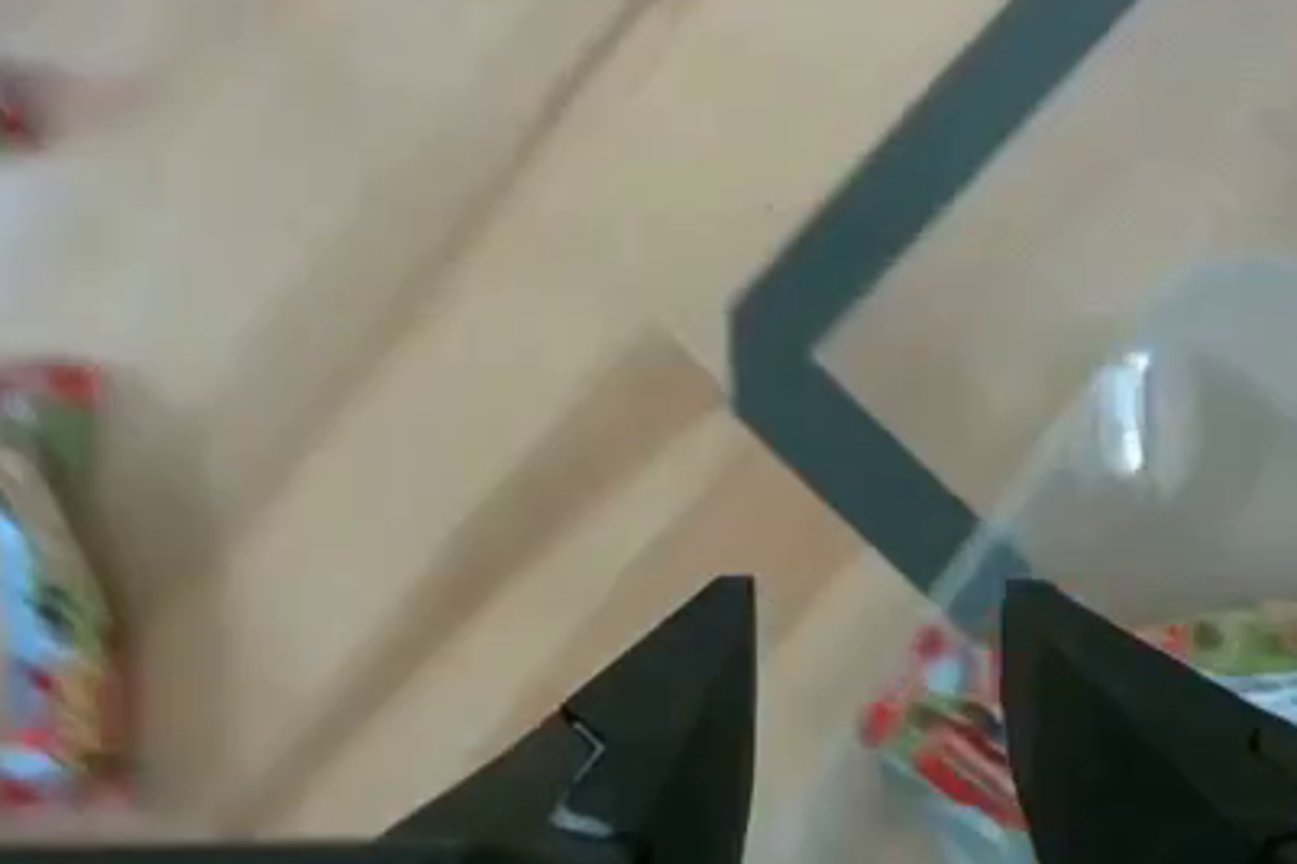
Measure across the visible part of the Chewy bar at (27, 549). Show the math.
True span ≈ 12.5 cm
Endpoints: (13, 362), (46, 801)
Span in pixels = sqrt((46 - 13)^2 + (801 - 362)^2) = 440 px
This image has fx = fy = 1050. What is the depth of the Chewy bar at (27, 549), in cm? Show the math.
Depth = focal length * true span / span in pixels = 1050 * 12.5 / 440 = 29.8 cm
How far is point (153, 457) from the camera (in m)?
0.311
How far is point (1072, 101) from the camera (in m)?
0.274
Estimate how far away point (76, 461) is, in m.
0.305
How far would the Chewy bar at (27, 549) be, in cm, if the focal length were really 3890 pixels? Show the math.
Depth = focal length * true span / span in pixels = 3890 * 12.5 / 440 = 110.5 cm
